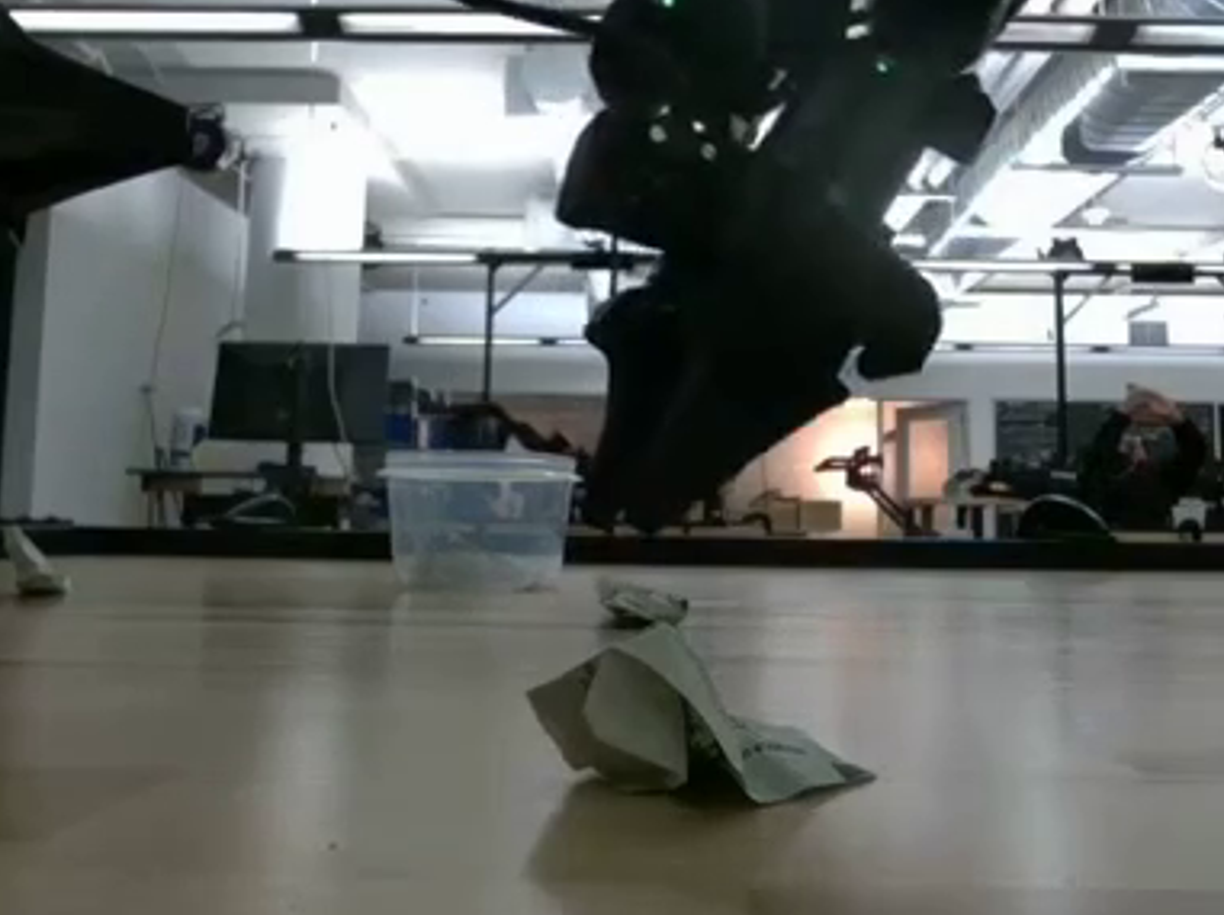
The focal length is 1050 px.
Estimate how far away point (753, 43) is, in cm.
39.4
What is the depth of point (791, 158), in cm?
37.7
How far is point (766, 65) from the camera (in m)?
0.404
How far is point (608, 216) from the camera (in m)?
0.380
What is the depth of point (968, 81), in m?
0.407
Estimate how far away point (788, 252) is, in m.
0.296
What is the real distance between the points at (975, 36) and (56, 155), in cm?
37.7
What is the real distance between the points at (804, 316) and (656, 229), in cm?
7.9
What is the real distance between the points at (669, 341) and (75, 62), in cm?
25.0
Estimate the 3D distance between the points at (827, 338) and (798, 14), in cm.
16.0
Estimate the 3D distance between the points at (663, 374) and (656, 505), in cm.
8.6
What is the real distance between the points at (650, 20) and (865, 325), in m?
0.171
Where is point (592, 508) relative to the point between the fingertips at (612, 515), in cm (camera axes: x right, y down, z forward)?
-0.8, 0.0, 2.4
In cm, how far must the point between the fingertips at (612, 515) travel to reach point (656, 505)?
3.2
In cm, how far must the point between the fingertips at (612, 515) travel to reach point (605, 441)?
3.9
